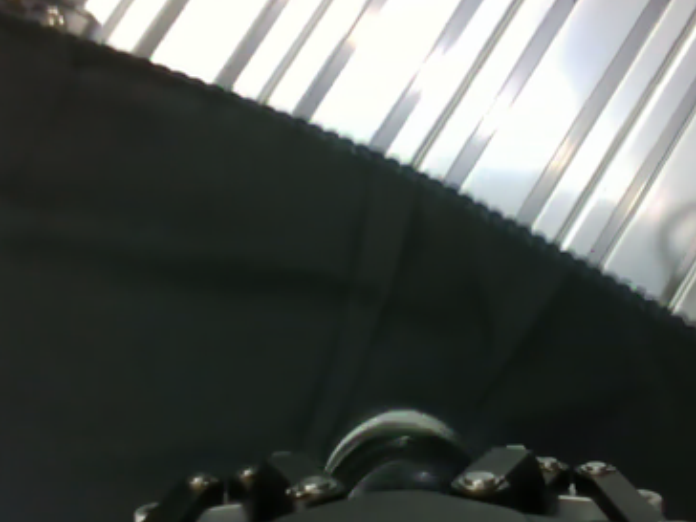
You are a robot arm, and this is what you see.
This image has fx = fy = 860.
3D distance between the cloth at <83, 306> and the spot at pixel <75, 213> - 4.3cm.
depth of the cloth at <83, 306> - 40.9cm.
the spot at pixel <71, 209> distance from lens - 41.0cm.
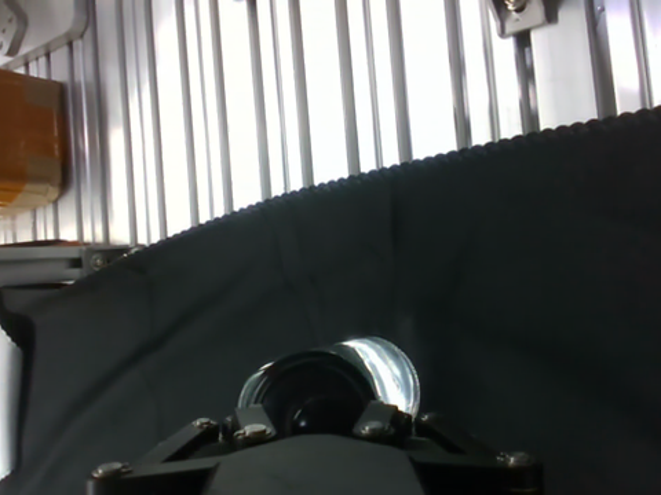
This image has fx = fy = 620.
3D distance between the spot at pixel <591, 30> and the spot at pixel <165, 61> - 34.5cm.
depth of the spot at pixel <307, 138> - 44.3cm.
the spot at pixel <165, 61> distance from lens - 53.0cm.
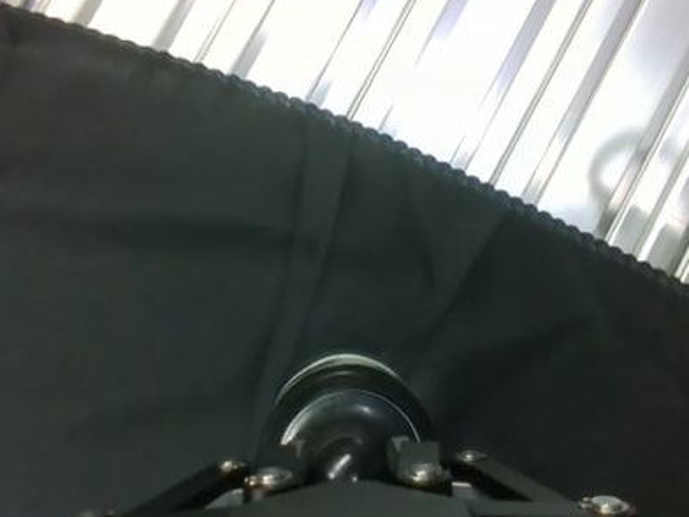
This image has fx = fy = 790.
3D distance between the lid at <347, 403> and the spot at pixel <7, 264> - 20.1cm.
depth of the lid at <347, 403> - 27.0cm.
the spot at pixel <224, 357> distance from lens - 38.3cm.
